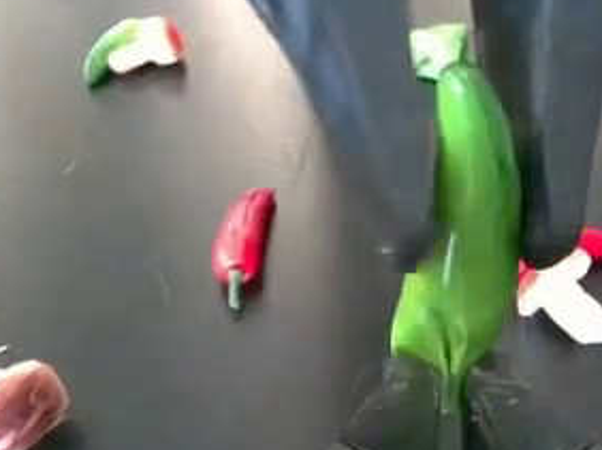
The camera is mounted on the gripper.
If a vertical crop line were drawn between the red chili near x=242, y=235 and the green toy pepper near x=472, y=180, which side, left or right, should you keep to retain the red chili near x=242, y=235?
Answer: left
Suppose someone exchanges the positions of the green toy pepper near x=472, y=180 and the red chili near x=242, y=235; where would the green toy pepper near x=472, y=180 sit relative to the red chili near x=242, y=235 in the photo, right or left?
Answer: left
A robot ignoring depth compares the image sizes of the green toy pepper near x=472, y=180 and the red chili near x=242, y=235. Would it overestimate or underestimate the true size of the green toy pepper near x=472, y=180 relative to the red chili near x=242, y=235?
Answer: overestimate
